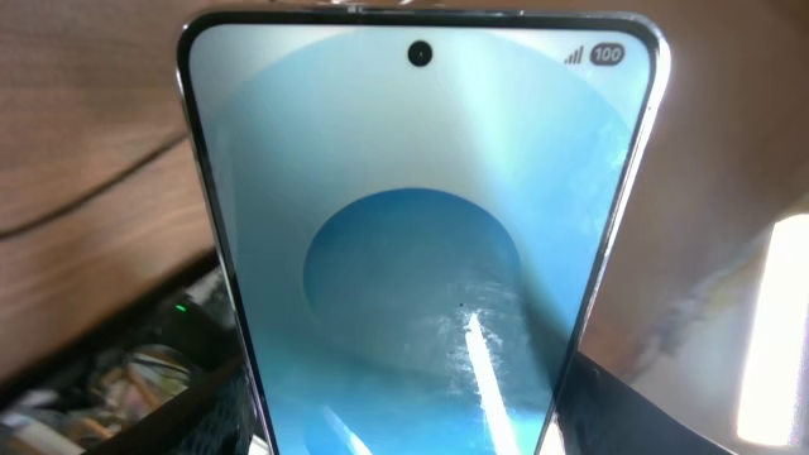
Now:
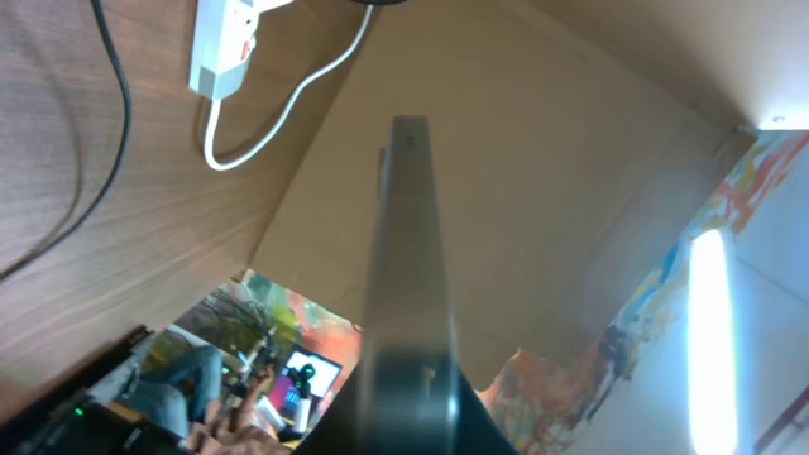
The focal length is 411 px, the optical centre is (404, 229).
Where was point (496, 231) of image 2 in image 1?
hidden
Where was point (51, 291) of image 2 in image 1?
[169, 188]
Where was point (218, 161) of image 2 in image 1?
hidden
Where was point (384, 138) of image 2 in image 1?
hidden
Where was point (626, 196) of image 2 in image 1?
[733, 160]
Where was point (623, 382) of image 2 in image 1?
[666, 358]
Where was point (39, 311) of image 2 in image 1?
[158, 207]
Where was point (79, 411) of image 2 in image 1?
[180, 307]
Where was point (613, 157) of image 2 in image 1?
[728, 114]
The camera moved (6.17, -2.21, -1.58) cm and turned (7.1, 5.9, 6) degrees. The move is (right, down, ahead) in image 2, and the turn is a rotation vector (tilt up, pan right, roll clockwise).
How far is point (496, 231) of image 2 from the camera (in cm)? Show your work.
Same point in image 1: hidden, so can't triangulate
Depth ≈ 89.0 cm
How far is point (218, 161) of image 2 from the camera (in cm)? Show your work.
Same point in image 1: hidden, so can't triangulate
Depth ≈ 49.9 cm
